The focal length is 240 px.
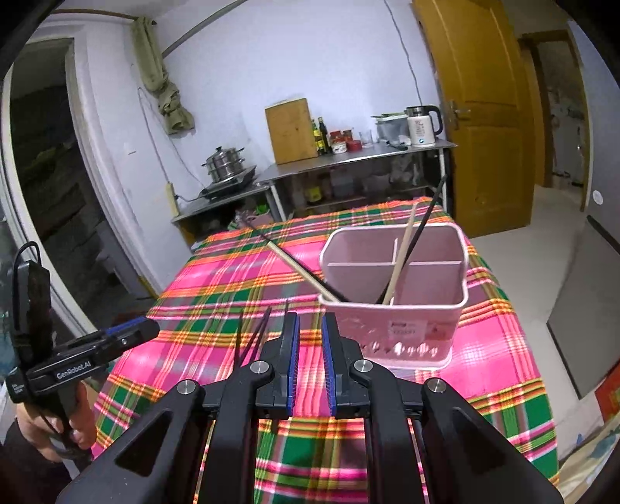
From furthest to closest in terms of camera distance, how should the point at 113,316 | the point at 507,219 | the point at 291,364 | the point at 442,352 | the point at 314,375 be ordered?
1. the point at 113,316
2. the point at 507,219
3. the point at 314,375
4. the point at 442,352
5. the point at 291,364

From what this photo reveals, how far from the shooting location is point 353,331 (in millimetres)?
245

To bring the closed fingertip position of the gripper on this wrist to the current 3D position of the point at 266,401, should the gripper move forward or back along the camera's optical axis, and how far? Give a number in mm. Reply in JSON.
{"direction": "back", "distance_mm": 63}

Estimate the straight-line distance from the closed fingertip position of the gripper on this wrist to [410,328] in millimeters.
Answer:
131

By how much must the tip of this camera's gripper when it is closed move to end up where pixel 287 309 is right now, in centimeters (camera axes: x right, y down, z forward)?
(-3.6, 4.7, 26.8)

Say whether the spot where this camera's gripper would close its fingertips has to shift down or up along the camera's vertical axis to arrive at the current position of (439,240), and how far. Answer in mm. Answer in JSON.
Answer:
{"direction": "up", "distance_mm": 59}

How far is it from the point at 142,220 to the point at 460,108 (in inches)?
80.06

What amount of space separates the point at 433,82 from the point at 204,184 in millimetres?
1953

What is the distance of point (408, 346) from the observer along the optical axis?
23.0cm

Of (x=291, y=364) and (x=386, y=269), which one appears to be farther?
(x=386, y=269)

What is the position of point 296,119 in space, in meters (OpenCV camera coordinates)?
(-0.078, -0.959, 1.428)

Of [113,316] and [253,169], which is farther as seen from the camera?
[113,316]

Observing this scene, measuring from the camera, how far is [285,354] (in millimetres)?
87

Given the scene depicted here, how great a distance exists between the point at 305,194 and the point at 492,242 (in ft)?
4.659

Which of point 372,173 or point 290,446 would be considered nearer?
point 290,446

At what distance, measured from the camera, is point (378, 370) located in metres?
0.075

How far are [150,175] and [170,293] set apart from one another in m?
1.124

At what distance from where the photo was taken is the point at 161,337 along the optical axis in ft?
1.363

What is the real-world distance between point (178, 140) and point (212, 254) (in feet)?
4.913

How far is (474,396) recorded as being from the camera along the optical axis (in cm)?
18.3

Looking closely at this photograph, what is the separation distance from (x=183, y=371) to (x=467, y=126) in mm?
1704

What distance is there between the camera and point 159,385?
0.312m

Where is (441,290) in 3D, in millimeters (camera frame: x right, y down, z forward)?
(140, 31, 221)

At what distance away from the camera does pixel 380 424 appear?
0.170 ft

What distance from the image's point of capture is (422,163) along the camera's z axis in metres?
1.455

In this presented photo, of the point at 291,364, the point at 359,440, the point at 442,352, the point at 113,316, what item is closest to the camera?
the point at 291,364

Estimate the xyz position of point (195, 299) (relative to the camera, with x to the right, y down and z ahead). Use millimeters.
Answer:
(-259, 90, 501)
